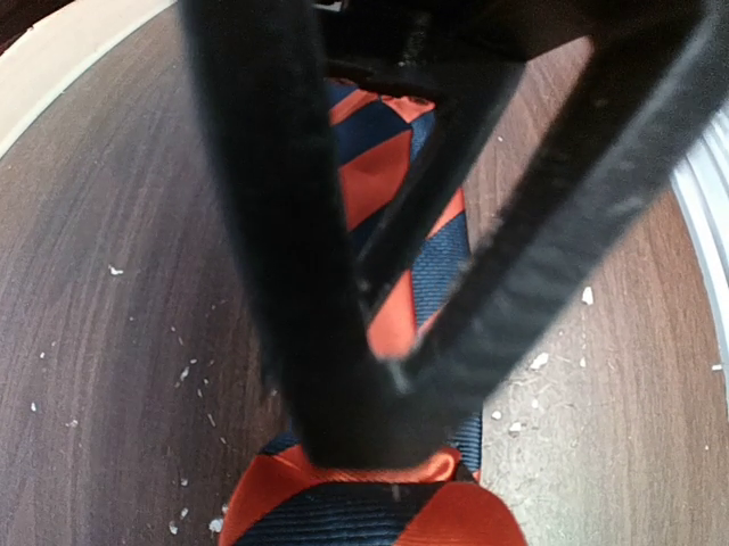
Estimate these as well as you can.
Q1. Pick the nearer of the surface at column 588, row 498 and the surface at column 211, row 199. Reply in plain English.
A1. The surface at column 588, row 498 is nearer the lens.

Q2. Does the camera see the surface at column 591, row 455 from a shorter distance than the surface at column 137, row 16? Yes or no?
A2. yes

Q3. Which is the far one, the surface at column 104, row 79 or the surface at column 337, row 48? Reply in plain English.
A3. The surface at column 104, row 79 is the more distant one.

Q4. Report the depth value at the surface at column 124, row 511. No need to be exact. Reply in plain English.
A4. Estimated at 4 in.

Q5. How far apart are the surface at column 337, row 48 and the surface at column 137, row 16 in real space, point to point? No need to be exact. Reply in plain English.
A5. They're about 11 in apart.

Q6. Measure how far the surface at column 588, row 498 and the surface at column 124, row 511 are from each other. No need to be exact. Reply in plain English.
A6. Close to 6 in.

Q7. distance from the surface at column 591, row 455 to the surface at column 211, row 199? No need to be exact. Reply in plain English.
A7. My estimate is 7 in.

